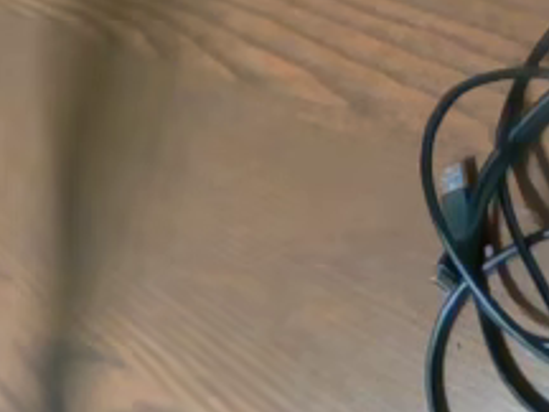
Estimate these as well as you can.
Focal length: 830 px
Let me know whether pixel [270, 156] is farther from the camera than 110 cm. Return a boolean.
false
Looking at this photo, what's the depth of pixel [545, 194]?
That's 33.7 cm.
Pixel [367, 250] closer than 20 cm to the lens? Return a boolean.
false
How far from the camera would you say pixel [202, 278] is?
Roughly 46.3 cm.
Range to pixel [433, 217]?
Pixel [433, 217] sits about 36.0 cm away.
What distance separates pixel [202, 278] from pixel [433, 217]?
It comes to 15.4 cm.
